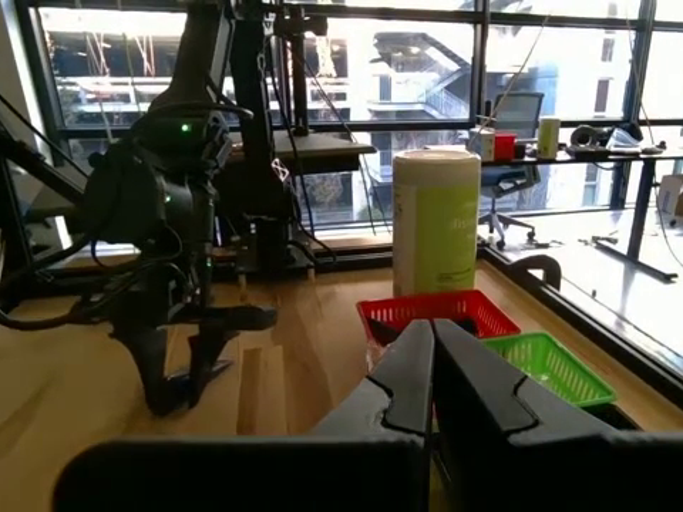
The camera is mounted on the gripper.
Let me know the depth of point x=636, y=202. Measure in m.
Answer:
The depth is 2.93 m.
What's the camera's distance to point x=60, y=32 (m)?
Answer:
The camera is 3.01 m from point x=60, y=32.
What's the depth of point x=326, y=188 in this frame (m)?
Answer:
Estimated at 3.46 m.
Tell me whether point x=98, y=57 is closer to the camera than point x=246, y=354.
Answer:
No.
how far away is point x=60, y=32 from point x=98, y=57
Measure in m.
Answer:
About 0.23 m, straight-line.
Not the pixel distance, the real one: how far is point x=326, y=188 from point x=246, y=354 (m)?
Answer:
2.99 m or so.
